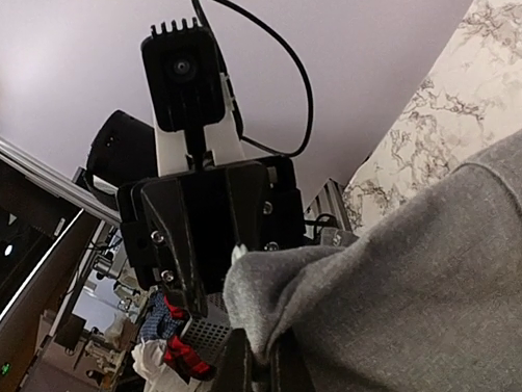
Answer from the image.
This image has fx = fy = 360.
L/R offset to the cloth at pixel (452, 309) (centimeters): 5.7 right
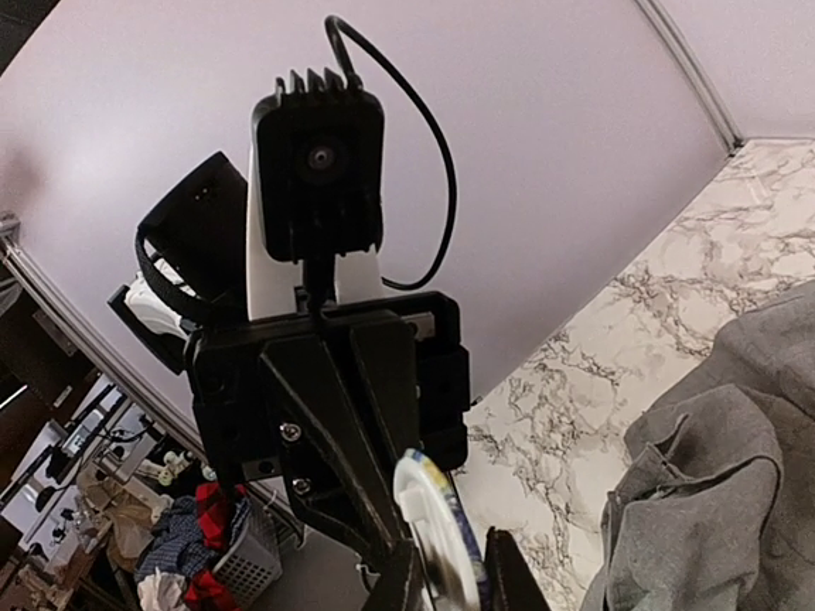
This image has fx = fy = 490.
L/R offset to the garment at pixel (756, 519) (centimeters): 15.6 right
